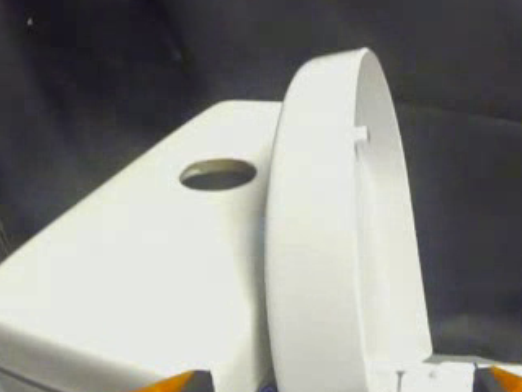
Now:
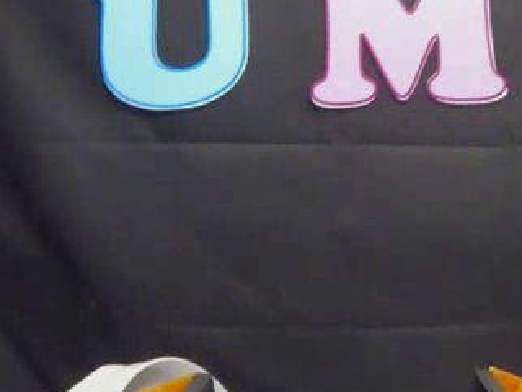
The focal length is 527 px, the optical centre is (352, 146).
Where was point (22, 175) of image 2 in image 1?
out of view
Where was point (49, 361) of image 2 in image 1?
[98, 143]
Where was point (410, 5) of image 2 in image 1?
out of view
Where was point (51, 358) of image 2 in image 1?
[102, 139]
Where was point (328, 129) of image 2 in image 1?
out of view
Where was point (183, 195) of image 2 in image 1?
out of view
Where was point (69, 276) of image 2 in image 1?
[151, 30]
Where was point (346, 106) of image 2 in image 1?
out of view
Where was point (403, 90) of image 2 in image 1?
out of view
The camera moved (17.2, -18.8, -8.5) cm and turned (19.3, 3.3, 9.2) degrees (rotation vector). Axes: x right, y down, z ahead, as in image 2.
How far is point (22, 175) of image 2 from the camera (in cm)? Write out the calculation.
In image 1: out of view, so can't triangulate
Depth by eye ≈ 90.5 cm
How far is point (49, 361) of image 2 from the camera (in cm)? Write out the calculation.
In image 1: (98, 143)
Lens distortion: too large to triangulate
Depth by eye ≈ 96.4 cm
